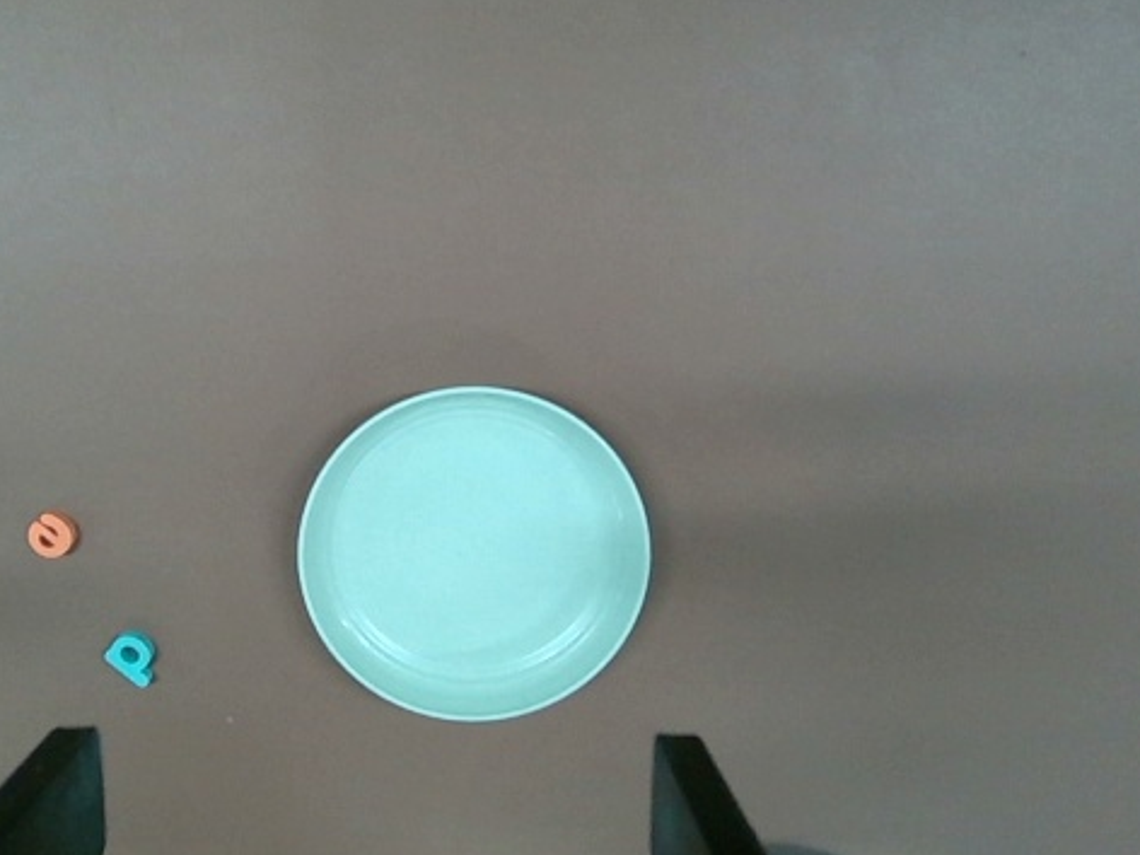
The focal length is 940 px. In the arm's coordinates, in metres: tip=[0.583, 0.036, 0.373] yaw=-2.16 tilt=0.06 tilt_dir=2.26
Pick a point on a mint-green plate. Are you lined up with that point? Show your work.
Mint-green plate: pixel (477, 542)
Spot straight below the gripper: (432, 410)
Offset right in the picture ≈ 0.025 m
Offset up in the picture ≈ -0.080 m
Picture right, in the arm's axes = (cos(yaw), sin(yaw)) = (cos(-2.16), sin(-2.16)) = (-0.556, -0.831)
Picture up, in the arm's axes = (-sin(yaw), cos(yaw)) = (0.831, -0.556)
Move = offset right · picture right + offset up · picture up = 0.025 · (-0.556, -0.831) + (-0.080) · (0.831, -0.556) = (-0.080, 0.024) m
New position = tip + move = (0.583, 0.036) + (-0.080, 0.024) = (0.503, 0.060) m
Length of the move = √((-0.080)² + 0.024²) = 0.084 m
Lined up (within 0.02 m)? 0.084 ≥ 0.02, so no
